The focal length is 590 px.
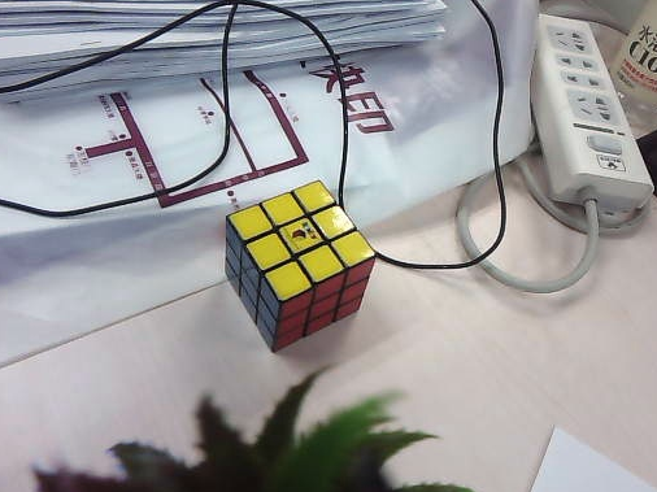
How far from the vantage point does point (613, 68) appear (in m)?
0.46

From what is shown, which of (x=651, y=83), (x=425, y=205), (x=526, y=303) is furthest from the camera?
(x=651, y=83)

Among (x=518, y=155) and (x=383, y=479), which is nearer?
(x=383, y=479)

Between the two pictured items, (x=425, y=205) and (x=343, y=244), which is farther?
(x=425, y=205)

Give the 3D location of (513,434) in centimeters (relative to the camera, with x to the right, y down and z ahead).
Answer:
(9.7, 9.9, 31.2)

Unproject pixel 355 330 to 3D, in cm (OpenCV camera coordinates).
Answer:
(1.5, 4.8, 33.6)

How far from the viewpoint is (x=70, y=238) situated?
0.33m

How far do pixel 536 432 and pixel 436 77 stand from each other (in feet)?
0.80

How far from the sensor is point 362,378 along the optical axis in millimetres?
320

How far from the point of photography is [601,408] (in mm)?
327

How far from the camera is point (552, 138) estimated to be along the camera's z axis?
400mm

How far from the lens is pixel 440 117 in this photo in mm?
395

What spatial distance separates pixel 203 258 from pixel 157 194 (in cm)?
4.5

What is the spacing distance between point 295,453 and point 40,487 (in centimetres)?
11.4

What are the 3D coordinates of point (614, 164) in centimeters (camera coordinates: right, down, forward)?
(18.6, -5.3, 37.7)

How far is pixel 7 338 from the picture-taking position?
0.31 meters

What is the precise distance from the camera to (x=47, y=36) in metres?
0.35

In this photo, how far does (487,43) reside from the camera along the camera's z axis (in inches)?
16.49

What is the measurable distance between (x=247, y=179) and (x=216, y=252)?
0.05 meters

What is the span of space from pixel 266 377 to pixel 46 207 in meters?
0.15

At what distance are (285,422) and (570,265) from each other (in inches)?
8.33

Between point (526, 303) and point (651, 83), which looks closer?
point (526, 303)

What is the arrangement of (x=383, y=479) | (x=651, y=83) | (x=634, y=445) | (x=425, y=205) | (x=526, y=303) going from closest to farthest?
(x=383, y=479)
(x=634, y=445)
(x=526, y=303)
(x=425, y=205)
(x=651, y=83)
